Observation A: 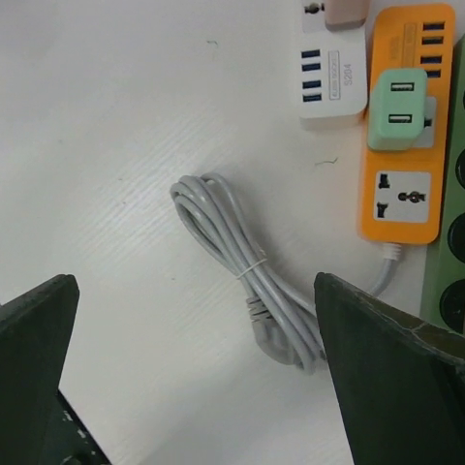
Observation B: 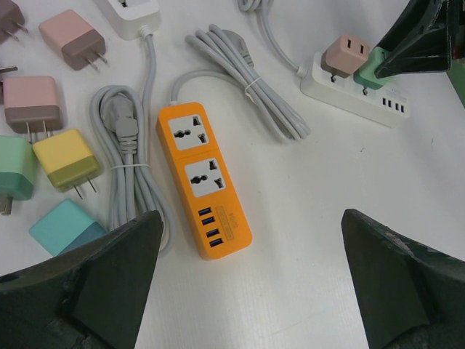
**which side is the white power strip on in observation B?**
Right.

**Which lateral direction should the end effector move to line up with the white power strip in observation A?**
Right.

